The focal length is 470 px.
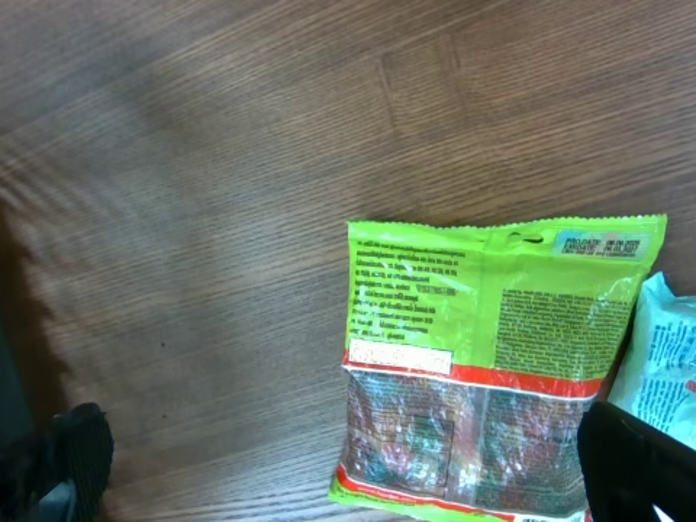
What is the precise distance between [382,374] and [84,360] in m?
0.19

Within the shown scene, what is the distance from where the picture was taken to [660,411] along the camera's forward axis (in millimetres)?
214

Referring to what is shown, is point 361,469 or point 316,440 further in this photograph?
point 316,440

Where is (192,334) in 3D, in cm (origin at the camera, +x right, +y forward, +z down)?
(-9.1, 27.4, 4.3)

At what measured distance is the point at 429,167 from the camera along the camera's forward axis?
244mm

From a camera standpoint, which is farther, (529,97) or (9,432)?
(9,432)

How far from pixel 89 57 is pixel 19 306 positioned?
0.512ft

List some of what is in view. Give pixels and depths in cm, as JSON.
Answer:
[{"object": "worktop", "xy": [173, 173], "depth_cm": 26.4}, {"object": "green packet", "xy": [492, 361], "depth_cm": 22.1}]

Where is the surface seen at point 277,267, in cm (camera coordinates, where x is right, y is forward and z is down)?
(-3.9, 26.2, 0.4)

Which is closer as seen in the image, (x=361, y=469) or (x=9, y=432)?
(x=361, y=469)

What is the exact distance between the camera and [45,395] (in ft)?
0.96

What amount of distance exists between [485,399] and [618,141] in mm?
142

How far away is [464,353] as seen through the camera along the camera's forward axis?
0.22 m

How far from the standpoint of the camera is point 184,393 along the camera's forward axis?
27.9cm

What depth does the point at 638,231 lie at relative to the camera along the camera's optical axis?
0.21m

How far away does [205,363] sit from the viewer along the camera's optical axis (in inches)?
10.83

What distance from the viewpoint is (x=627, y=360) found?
0.22 m

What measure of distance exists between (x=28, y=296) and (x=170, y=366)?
0.327 ft
